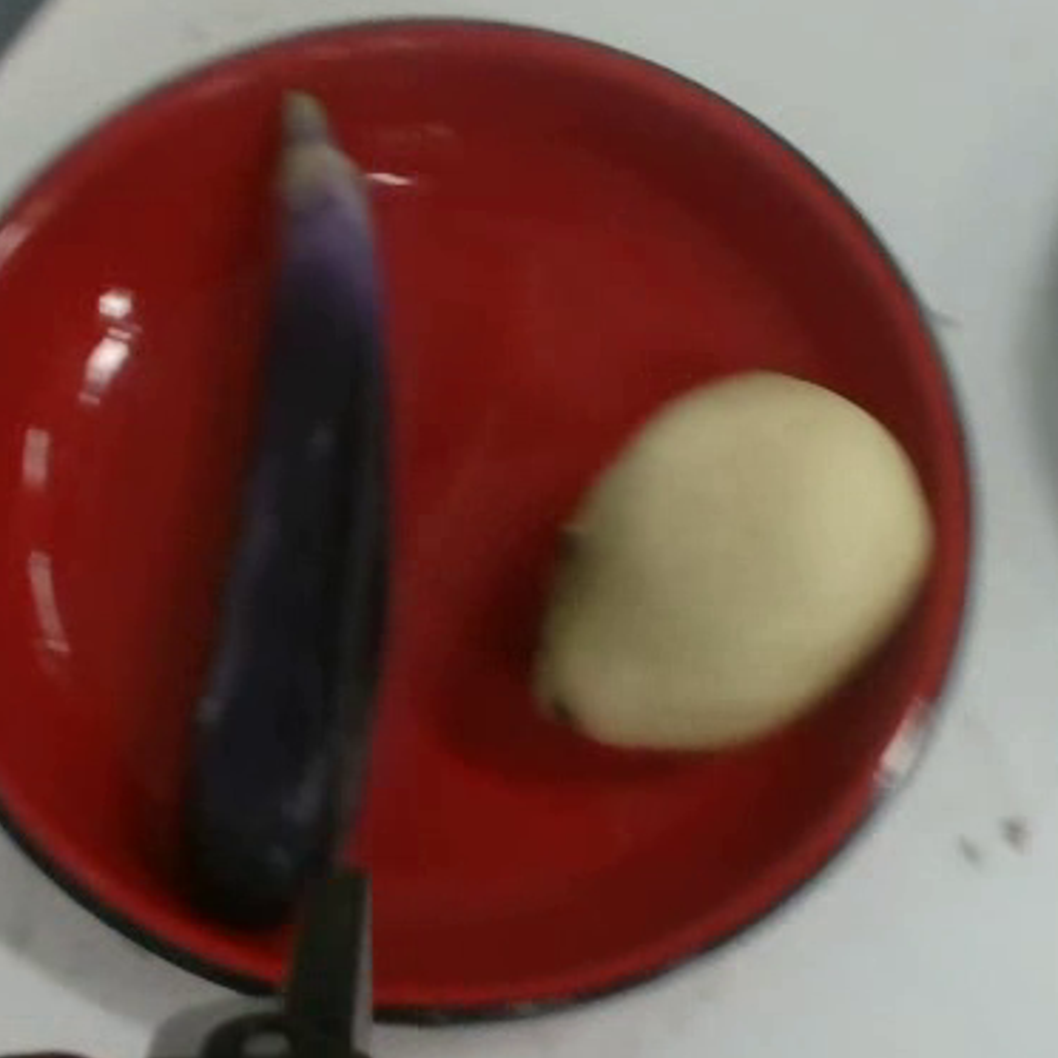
I'm curious how wide the purple eggplant at pixel 297,655 is.
[A] 6.4 centimeters
[B] 3.2 centimeters

B

how far away is the purple eggplant at pixel 297,655 from the camera in this shot
[A] 22.5 centimeters
[B] 36.6 centimeters

B

Say the depth of the red plate at pixel 607,243.
[A] 43.4 centimeters
[B] 25.5 centimeters

A

How wide is the pale yellow potato-like fruit at pixel 743,556 from the gripper's point of view?
[A] 74.4 centimeters
[B] 36.3 centimeters
[C] 8.6 centimeters
[D] 17.7 centimeters

C

The pale yellow potato-like fruit at pixel 743,556 — depth?
[A] 59.1 centimeters
[B] 34.0 centimeters
[C] 19.6 centimeters
[D] 11.2 centimeters

B

